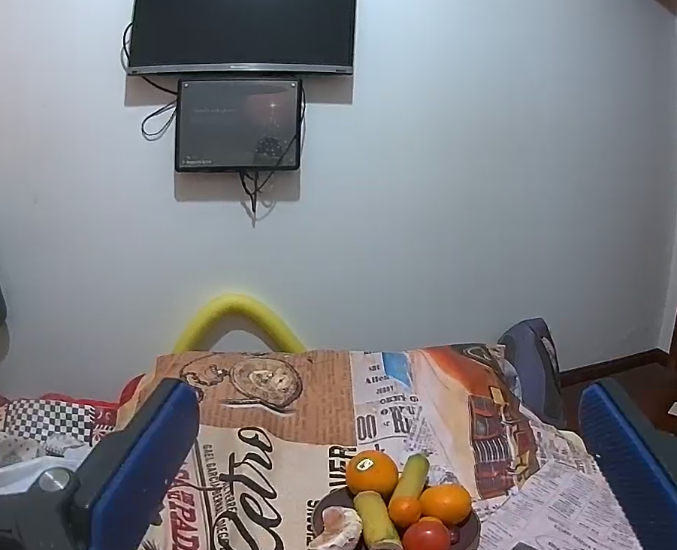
distance from camera to the newspaper-print cloth at (270, 518)? Answer in a sentence. Looking through the camera, the newspaper-print cloth at (270, 518) is about 0.51 m away.
What's the camera depth reading for the surface at (381, 195)? Tell me briefly. The camera depth at the surface at (381, 195) is 1.56 m.
What's the camera depth reading for the dark chair at (533, 360)? Answer in a sentence. Seen from the camera, the dark chair at (533, 360) lies at a depth of 1.58 m.
distance from camera to the red tomato at (426, 540)? Answer in a sentence. By my estimate, the red tomato at (426, 540) is 0.41 m from the camera.
Under 0.2 m from the camera, the peeled segment at (342, 529)? No
distance from camera to the surface at (335, 503)? Answer in a sentence. Relative to the camera, the surface at (335, 503) sits at a depth of 0.53 m.
What's the distance from my viewpoint to the surface at (411, 332)? Answer in a sentence. The camera sees the surface at (411, 332) at a depth of 1.70 m.
